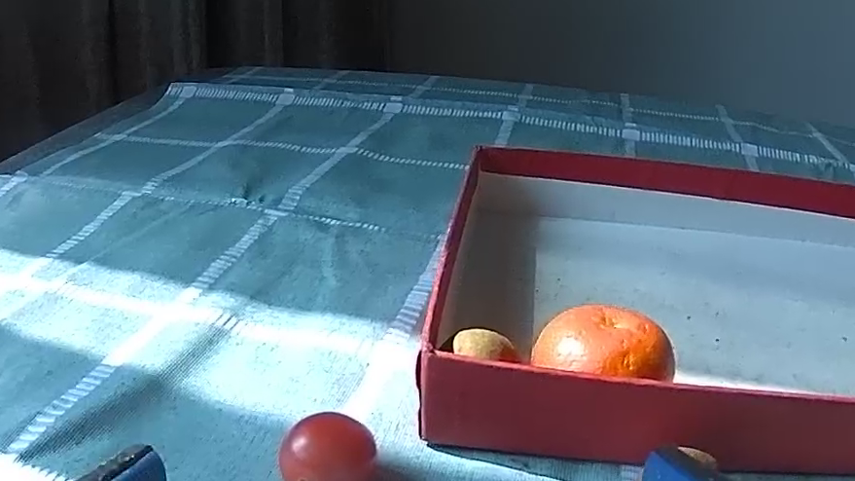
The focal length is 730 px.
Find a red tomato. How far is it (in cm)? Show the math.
Location: (328, 459)
Edges: (276, 460), (377, 460)
Apparent size = 377 − 276 = 101 px
Actual size ≈ 2.7 cm
Distance = focal length × actual size / apparent size = 730 × 2.7 / 101 = 19.5 cm
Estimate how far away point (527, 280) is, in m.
0.303
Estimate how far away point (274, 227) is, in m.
0.350
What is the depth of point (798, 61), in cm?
102.7
